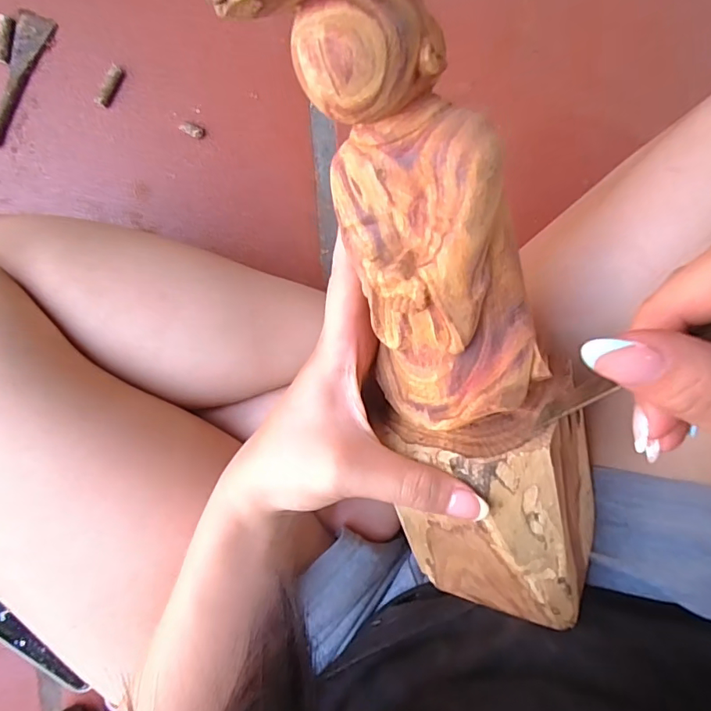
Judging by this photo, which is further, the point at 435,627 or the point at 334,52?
the point at 435,627

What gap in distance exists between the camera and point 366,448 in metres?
0.202

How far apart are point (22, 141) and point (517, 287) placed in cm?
39.1

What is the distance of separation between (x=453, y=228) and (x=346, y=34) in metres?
0.066

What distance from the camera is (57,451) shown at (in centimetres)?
24.0

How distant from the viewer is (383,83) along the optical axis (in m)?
0.145

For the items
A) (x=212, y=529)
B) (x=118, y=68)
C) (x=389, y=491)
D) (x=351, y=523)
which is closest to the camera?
(x=389, y=491)

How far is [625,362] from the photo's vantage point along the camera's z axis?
0.123 metres

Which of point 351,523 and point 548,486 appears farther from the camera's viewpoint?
point 351,523

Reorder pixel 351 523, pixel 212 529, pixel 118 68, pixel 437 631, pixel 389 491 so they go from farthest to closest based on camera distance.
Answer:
pixel 118 68 → pixel 351 523 → pixel 437 631 → pixel 212 529 → pixel 389 491

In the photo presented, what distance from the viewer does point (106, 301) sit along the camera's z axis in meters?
0.270

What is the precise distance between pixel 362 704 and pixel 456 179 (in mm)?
253

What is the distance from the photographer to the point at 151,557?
0.256 m

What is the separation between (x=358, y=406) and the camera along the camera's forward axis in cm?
21.3

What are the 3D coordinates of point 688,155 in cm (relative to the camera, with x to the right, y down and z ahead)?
(16.6, -10.0, 24.3)

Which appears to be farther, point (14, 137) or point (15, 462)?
point (14, 137)

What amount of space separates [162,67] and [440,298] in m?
0.329

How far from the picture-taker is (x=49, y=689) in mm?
408

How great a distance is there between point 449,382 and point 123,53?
36.6 centimetres

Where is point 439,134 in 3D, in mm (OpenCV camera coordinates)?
(28, -72, 160)

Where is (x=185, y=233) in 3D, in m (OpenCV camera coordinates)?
(-0.134, -0.096, 0.384)

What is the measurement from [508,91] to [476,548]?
1.126 feet

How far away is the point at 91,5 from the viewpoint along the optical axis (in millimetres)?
370
